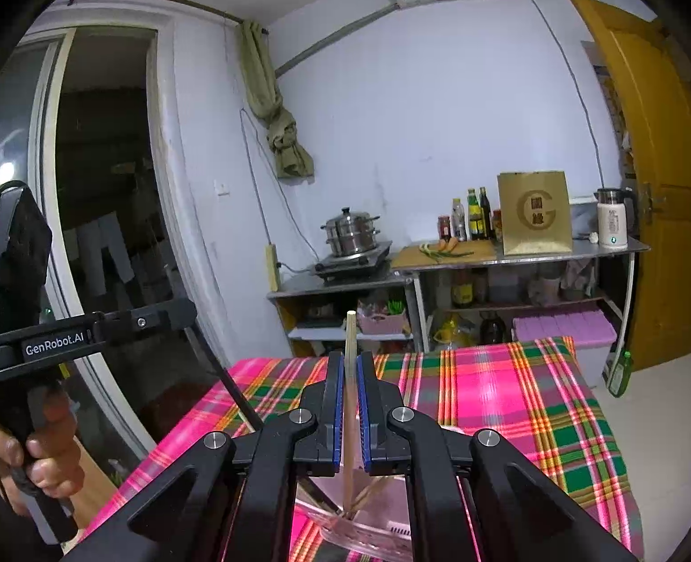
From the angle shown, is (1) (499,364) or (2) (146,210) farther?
(2) (146,210)

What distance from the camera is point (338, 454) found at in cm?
6.4

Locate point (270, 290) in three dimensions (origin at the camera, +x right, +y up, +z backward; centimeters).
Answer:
(-38.3, -4.8, -138.0)

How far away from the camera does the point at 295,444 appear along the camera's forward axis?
6.7cm

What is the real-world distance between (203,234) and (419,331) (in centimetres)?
102.9

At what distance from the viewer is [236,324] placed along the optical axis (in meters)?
1.188

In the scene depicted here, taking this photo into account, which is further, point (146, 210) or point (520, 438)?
point (146, 210)

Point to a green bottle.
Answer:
(619, 372)

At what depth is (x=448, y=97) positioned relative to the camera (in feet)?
3.731

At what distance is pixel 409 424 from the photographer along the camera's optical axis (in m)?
0.071

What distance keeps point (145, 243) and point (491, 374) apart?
3080 millimetres

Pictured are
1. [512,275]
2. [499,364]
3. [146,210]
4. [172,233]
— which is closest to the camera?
[499,364]

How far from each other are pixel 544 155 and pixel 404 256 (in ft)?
3.096

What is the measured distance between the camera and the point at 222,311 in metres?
1.154

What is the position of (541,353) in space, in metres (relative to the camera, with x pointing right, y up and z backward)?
(0.373, -0.134, -0.415)

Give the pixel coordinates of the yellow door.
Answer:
[654, 170]

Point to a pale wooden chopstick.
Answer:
(349, 336)

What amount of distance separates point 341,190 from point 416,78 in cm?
80.0

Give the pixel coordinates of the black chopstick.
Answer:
[235,385]

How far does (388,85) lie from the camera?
1.229 m

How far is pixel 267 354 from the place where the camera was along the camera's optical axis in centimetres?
134.7
